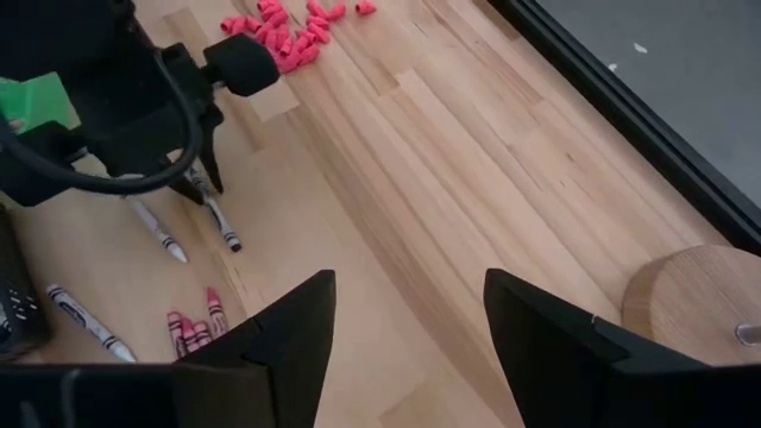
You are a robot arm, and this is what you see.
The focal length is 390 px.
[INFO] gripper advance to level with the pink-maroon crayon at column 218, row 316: 0.15 metres
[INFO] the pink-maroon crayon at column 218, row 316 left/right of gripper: left
